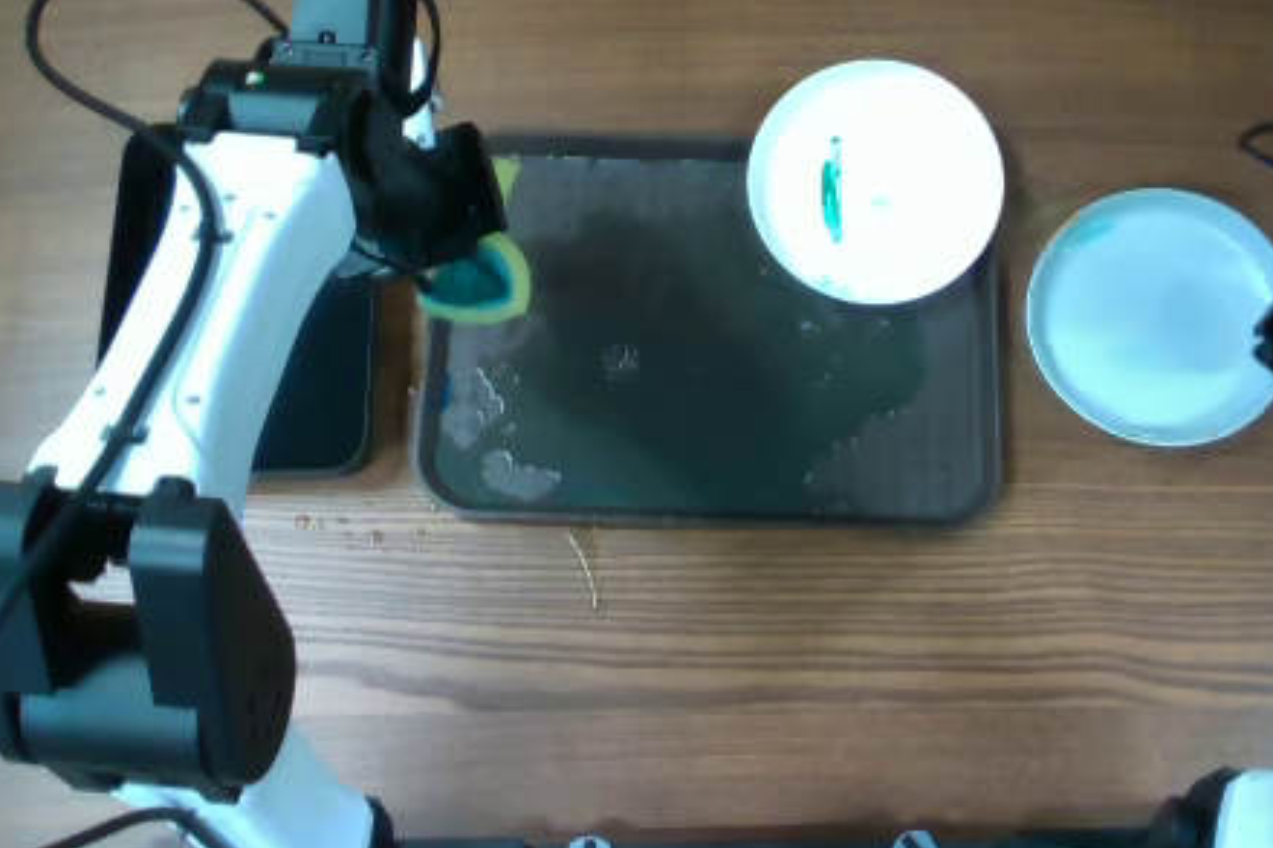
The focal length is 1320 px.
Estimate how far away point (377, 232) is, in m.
0.702
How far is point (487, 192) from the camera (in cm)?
74.2
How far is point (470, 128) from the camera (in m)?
0.746
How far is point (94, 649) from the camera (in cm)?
47.0
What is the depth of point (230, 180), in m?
0.534
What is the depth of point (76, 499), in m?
0.447
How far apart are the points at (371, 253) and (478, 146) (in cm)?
8.6
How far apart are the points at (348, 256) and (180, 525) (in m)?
0.344
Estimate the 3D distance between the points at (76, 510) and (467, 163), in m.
0.348
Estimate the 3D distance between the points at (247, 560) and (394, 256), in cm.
31.9
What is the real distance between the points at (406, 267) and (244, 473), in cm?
28.4
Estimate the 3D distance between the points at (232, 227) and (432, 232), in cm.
22.3
